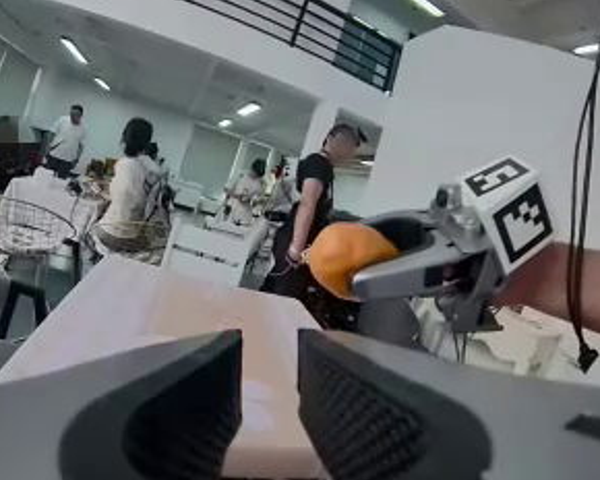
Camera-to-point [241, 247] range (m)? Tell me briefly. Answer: In camera coordinates, point [241, 247] has a depth of 1.41 meters.
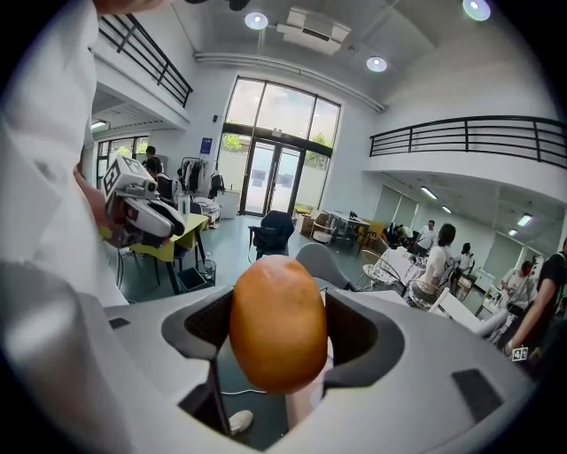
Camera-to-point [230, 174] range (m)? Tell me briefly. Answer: In camera coordinates, point [230, 174] has a depth of 3.74 meters.
